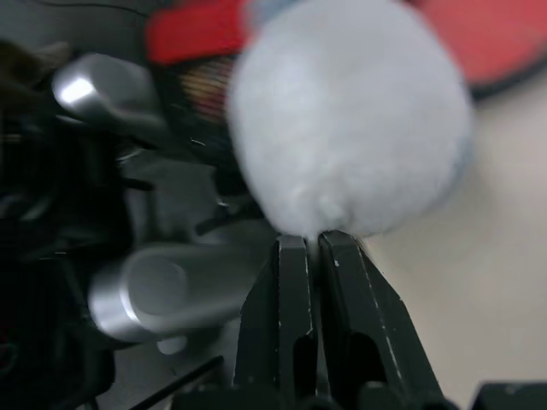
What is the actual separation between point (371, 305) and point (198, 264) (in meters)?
0.309

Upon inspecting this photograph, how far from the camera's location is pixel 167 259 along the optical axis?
1.098 ft

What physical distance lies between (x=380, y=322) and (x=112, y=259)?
325mm

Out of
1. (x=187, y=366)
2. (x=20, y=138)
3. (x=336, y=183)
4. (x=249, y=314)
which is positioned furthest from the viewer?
(x=187, y=366)

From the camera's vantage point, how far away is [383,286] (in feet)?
0.229

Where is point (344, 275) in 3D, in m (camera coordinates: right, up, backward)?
(0.016, -0.015, -0.072)

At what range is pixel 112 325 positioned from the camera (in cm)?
30.7

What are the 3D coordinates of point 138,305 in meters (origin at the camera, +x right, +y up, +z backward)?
(-0.117, -0.090, -0.300)

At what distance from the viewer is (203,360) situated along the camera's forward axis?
36.36 inches

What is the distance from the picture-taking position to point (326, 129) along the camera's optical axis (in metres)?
0.091

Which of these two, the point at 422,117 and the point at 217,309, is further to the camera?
the point at 217,309

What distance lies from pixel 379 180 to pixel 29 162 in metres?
0.307

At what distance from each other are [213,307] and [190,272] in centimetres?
4.8

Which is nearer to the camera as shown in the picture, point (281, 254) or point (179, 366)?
point (281, 254)

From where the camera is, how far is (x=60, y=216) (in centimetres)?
30.6

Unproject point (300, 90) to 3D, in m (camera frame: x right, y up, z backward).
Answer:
(0.009, 0.032, -0.094)

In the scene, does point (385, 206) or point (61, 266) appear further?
point (61, 266)

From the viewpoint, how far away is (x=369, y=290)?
6.8cm

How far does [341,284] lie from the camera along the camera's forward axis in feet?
0.229

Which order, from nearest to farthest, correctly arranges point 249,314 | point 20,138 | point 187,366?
point 249,314
point 20,138
point 187,366

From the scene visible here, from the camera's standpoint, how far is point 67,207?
1.017ft

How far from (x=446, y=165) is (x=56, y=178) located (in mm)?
322

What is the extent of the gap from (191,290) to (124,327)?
6.7cm
